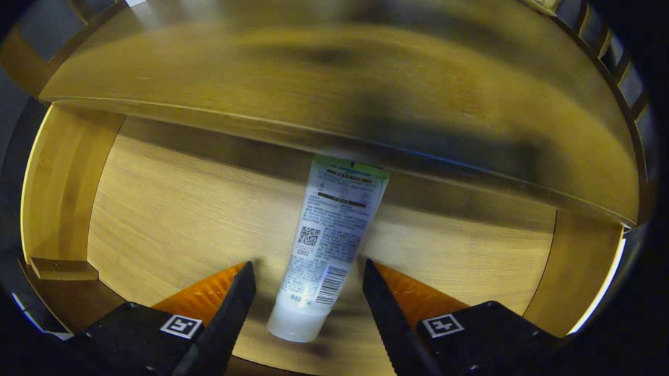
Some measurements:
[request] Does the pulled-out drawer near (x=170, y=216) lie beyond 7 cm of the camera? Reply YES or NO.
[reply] YES
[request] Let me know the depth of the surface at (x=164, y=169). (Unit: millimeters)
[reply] 166
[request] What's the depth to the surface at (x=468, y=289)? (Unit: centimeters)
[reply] 16.6
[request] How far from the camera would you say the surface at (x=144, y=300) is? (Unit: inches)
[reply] 5.6
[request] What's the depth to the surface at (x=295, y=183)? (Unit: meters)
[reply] 0.172
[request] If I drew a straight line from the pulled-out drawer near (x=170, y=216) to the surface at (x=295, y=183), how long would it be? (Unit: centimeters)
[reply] 11.1
